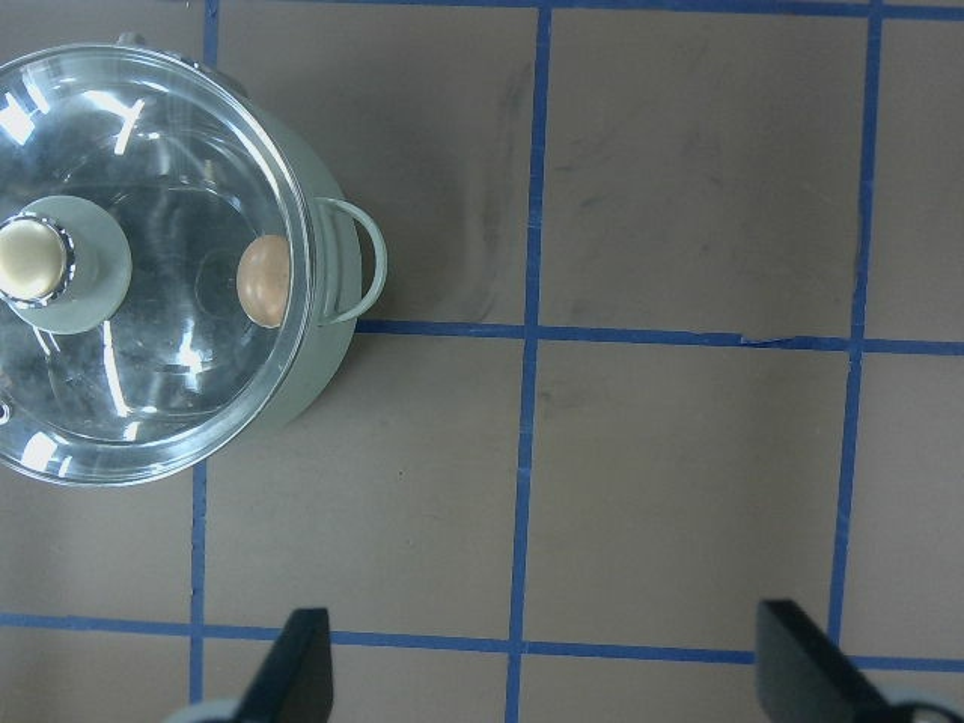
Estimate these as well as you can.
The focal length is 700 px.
wrist cam says up or down from the gripper axis for the lid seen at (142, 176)?
Answer:
Up
wrist cam says up or down from the gripper axis for the beige knob seen at (32, 247)?
Answer:
Up
how far sideways is the beige knob seen at (32, 247) from the tool tip
Answer:
0.216 meters to the left
sideways move needed to align with the lid?
Answer:
0.237 meters to the left
Quick one: depth of the beige knob seen at (32, 247)?
Answer:
Approx. 0.311 meters
